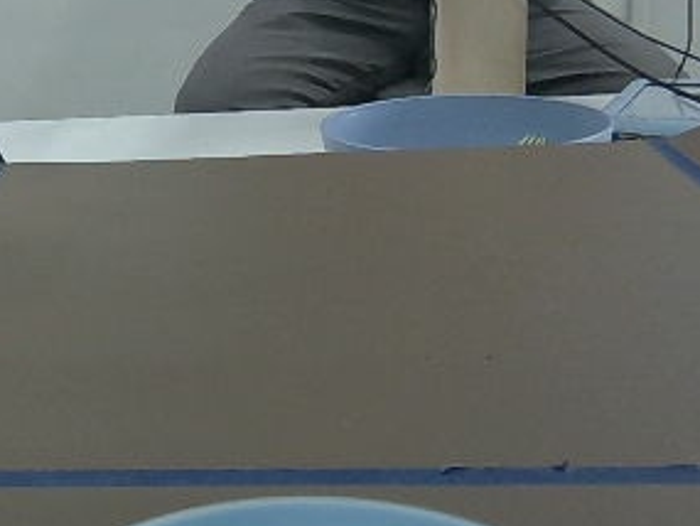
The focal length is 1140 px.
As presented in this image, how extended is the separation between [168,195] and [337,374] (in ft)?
0.832

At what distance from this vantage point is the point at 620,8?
2.550m

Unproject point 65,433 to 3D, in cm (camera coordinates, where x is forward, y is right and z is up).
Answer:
(35.3, -9.0, -5.4)

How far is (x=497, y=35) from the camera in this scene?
126.0cm

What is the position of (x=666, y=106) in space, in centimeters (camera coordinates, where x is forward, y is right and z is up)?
(116.0, 30.3, 15.1)

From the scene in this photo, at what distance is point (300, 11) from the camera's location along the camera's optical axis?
1551mm

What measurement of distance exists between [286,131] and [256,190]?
634mm

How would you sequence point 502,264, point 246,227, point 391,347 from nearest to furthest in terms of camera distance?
point 391,347 → point 502,264 → point 246,227

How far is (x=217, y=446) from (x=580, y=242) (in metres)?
0.240

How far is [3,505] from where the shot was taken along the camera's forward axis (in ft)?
1.019

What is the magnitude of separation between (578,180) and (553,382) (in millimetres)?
259

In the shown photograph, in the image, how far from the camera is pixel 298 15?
154.0cm

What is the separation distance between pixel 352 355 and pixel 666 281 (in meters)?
0.143

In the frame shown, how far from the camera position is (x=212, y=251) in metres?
0.522

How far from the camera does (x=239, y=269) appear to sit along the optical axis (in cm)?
49.9

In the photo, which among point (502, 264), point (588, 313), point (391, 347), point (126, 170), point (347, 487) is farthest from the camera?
point (126, 170)

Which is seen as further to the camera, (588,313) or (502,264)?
(502,264)

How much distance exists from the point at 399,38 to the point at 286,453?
131.3 cm

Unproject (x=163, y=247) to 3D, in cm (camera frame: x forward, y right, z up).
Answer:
(53.2, -8.7, 0.8)

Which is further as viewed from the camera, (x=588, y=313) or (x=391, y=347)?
(x=588, y=313)

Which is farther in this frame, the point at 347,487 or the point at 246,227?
the point at 246,227

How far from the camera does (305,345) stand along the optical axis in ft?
1.371

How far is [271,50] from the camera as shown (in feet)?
4.855
